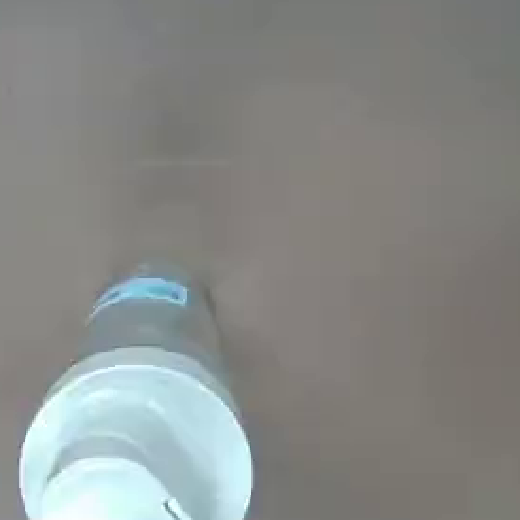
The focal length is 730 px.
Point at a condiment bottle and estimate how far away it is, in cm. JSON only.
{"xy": [137, 477], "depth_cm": 15.2}
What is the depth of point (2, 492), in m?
0.424
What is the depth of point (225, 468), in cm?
18.4
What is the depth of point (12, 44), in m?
0.379
